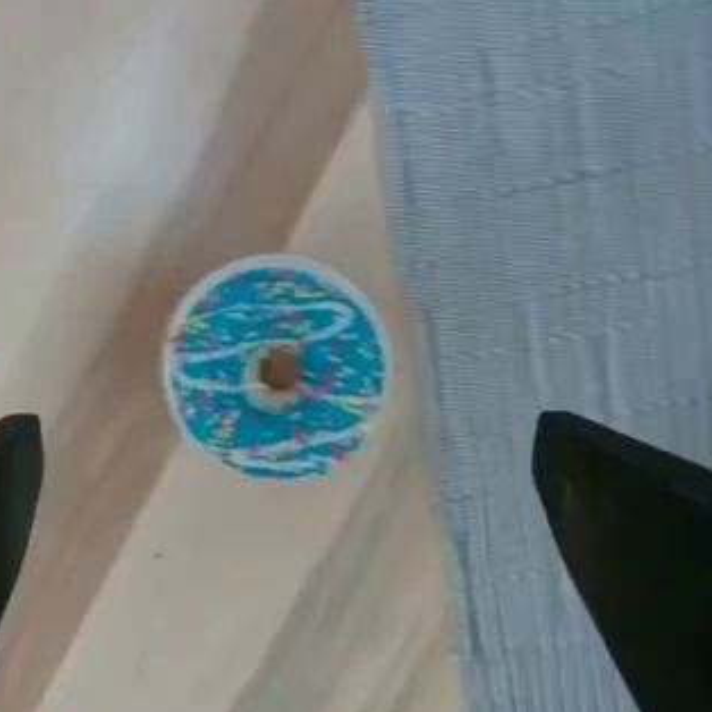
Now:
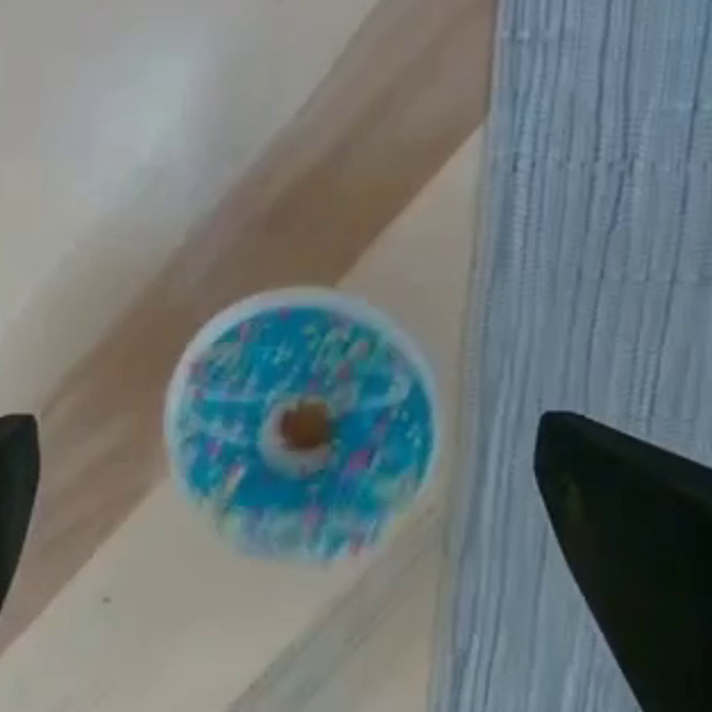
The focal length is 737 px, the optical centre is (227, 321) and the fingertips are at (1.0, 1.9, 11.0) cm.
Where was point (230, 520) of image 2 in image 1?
[234, 454]
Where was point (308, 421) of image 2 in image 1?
[280, 363]
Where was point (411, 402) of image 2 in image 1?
[356, 325]
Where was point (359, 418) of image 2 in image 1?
[317, 347]
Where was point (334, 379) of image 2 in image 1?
[289, 321]
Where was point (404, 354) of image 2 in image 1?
[341, 288]
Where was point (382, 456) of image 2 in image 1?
[344, 373]
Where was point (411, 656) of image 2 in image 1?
[418, 556]
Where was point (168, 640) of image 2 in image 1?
[214, 577]
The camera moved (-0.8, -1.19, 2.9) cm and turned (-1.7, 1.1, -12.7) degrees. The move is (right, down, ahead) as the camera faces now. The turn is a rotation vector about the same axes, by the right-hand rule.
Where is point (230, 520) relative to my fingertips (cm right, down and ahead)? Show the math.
Same point in image 1: (234, 454)
Lens distortion: small
Without the rotation = (234, 454) rotated by (1.7, -1.1, 12.7) degrees = (193, 428)
Shift in y = 428 - 520 = -92 px
Pixels from centre = 428 - 321 = 107 px
Depth = (focal length * move down - pixels from centre * move ahead) / shift = (737 * (-1.19) - 107 * 2.9) / (-92) = (-877.03 - 310.3) / (-92) = -1187.33 / (-92) = 12.9 cm
Right of the camera = (x - centre x) * depth / focal length = (230 - 227) * 12.9 / 737 = 0.1 cm
Down from the camera = (y - centre y) * depth / focal length = (520 - 321) * 12.9 / 737 = 3.5 cm
From the fingertips = (right, down, depth) - fingertips = (0.1, 3.5, 12.9) - (1.0, 1.9, 11.0) = (-0.9, 1.6, 1.9) cm
Between the fingers? no
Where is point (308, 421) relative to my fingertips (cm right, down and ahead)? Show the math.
Same point in image 1: (280, 363)
Lens distortion: small
Without the rotation = (280, 363) rotated by (1.7, -1.1, 12.7) degrees = (258, 350)
Shift in y = 350 - 421 = -71 px
Pixels from centre = 350 - 321 = 29 px
Depth = (focal length * move down - pixels from centre * move ahead) / shift = (737 * (-1.19) - 29 * 2.9) / (-71) = (-877.03 - 84.1) / (-71) = -961.13 / (-71) = 13.5 cm
Right of the camera = (x - centre x) * depth / focal length = (308 - 227) * 13.5 / 737 = 1.5 cm
Down from the camera = (y - centre y) * depth / focal length = (421 - 321) * 13.5 / 737 = 1.8 cm
From the fingertips = (right, down, depth) - fingertips = (1.5, 1.8, 13.5) - (1.0, 1.9, 11.0) = (0.5, -0.1, 2.5) cm
Between the fingers? no
